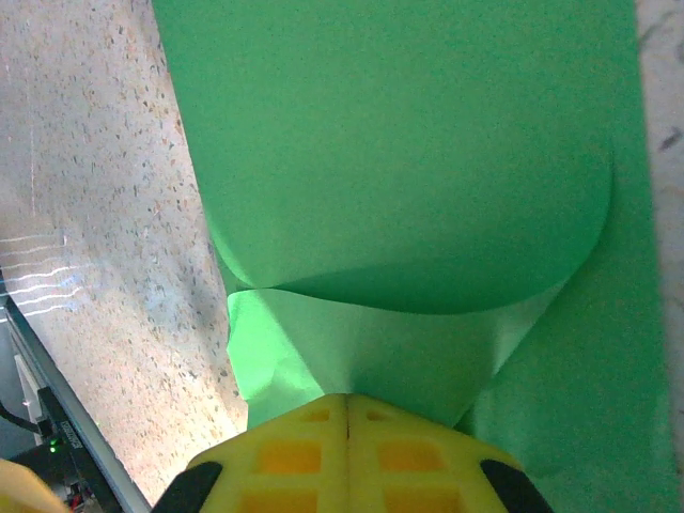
the surface at (255,346) or the surface at (523,460) in front:
the surface at (523,460)
sensor-to-surface at (451,369) distance:
2.8 inches
the surface at (398,331) / the surface at (451,369) distance:
0.5 inches
camera range to the surface at (273,75):
3.5 inches
distance camera to the surface at (398,331):
3.1 inches
shallower of the surface at (504,229) and the surface at (22,355):
the surface at (504,229)
